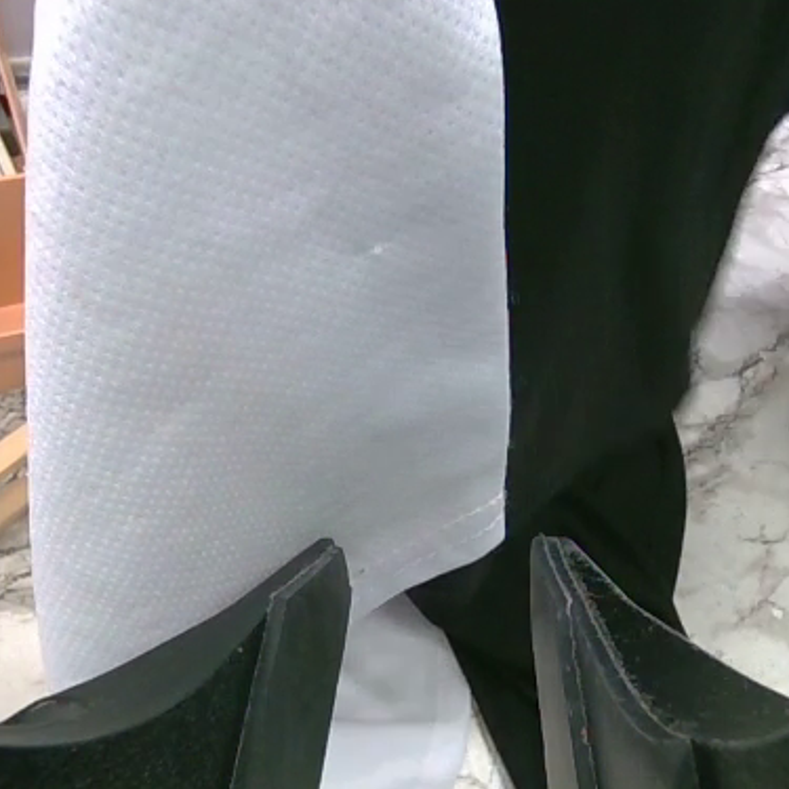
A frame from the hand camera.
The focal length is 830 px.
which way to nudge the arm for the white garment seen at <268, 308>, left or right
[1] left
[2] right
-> 1
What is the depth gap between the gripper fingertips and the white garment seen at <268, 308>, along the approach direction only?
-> 1.0 cm.
